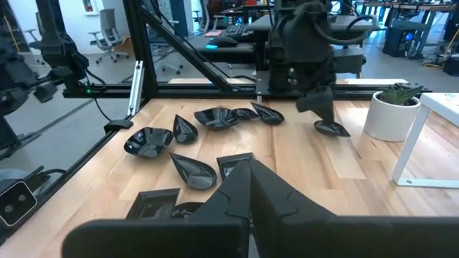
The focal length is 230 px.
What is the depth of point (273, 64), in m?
0.600
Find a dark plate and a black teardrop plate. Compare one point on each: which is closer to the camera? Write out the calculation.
Dark plate: at (148, 142), depth ~ 42.7 cm
Black teardrop plate: at (185, 131), depth ~ 47.3 cm
Comparison: 42.7 < 47.3
Answer: dark plate
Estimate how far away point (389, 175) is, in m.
0.356
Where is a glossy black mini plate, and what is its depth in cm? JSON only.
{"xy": [226, 161], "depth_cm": 38.8}
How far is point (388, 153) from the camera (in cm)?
40.6
